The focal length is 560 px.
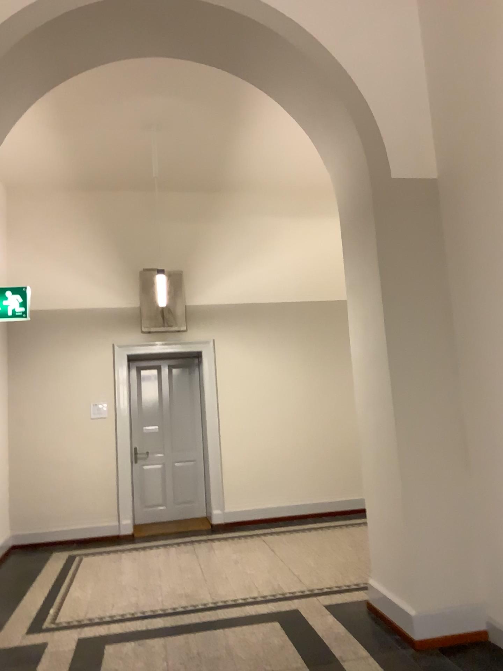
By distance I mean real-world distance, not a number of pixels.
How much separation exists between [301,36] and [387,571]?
12.2ft

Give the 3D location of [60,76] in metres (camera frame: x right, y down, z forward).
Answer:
(-1.37, -1.84, 4.00)

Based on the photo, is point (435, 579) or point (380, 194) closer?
point (435, 579)

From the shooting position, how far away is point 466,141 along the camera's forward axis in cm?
353

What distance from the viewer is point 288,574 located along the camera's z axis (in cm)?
496

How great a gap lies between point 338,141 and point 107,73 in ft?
6.93

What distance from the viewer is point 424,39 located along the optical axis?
158 inches

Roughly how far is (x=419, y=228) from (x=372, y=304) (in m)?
0.62

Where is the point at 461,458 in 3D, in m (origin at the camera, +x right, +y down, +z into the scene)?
(1.37, 0.82, 3.69)

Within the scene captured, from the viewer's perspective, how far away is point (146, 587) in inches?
192

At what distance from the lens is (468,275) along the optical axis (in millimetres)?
3604

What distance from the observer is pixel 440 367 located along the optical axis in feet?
12.2

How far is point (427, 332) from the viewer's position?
3.73m

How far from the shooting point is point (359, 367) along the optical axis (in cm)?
397

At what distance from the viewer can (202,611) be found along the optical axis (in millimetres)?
4332

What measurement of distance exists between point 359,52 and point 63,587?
494cm

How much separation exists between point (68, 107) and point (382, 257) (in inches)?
120

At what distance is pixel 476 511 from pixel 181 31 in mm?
3901

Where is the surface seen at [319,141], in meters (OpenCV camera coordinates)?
(0.52, -1.49, 4.35)
